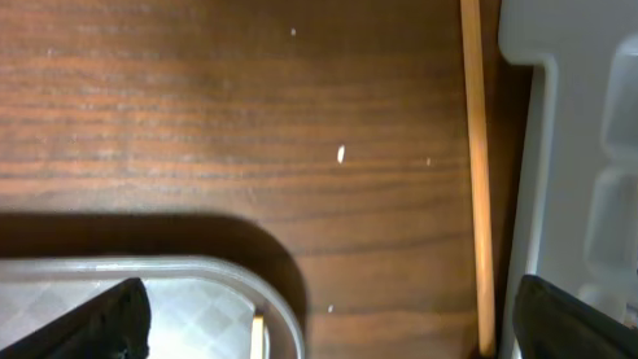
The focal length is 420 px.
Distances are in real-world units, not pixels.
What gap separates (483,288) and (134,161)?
16.8 cm

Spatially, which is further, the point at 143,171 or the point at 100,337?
the point at 143,171

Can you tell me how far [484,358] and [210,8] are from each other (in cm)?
20.6

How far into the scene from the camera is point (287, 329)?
0.591 feet

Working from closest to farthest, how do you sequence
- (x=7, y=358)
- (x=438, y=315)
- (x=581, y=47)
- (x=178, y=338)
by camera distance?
(x=7, y=358)
(x=581, y=47)
(x=178, y=338)
(x=438, y=315)

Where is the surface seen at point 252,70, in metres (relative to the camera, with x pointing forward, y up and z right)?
(0.164, 0.043, -0.026)

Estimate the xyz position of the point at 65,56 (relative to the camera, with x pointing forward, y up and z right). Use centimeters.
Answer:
(15.1, 4.5, -9.2)

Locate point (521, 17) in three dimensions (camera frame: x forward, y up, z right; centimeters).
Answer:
(17.1, 6.8, 8.5)

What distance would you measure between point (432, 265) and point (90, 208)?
14.8 cm

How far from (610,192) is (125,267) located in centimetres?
17.5

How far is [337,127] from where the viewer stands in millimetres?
176

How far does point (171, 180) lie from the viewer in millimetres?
167

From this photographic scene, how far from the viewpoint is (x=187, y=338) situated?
178 mm

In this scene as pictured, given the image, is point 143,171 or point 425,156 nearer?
point 143,171

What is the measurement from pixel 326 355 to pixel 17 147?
6.02 inches

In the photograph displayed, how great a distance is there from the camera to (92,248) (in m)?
0.165

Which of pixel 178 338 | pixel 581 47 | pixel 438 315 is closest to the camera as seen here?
pixel 581 47

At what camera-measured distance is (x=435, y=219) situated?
0.193 metres

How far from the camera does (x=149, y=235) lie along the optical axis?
16.9cm

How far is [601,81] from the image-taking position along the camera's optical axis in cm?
13.8

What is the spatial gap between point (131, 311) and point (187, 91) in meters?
0.095

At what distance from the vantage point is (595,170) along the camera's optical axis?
0.141 metres

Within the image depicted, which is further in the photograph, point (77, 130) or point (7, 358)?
point (77, 130)
